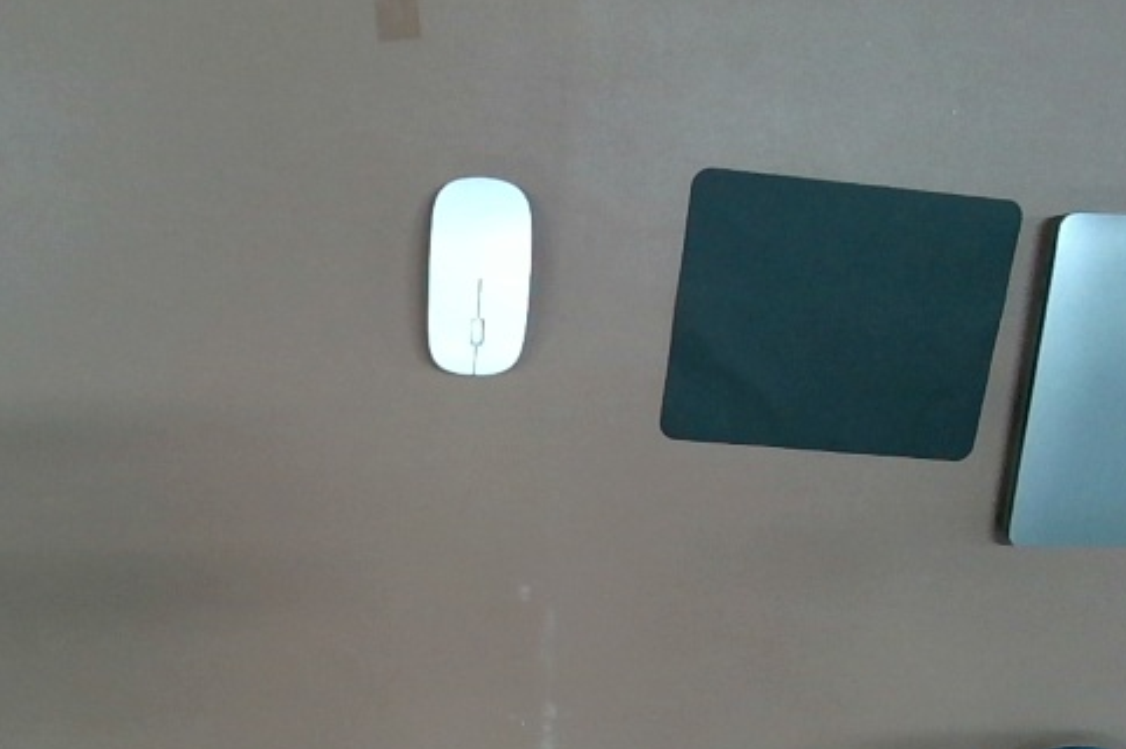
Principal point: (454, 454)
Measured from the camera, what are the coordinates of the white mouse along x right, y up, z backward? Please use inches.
(0.6, 5.4, -20.4)

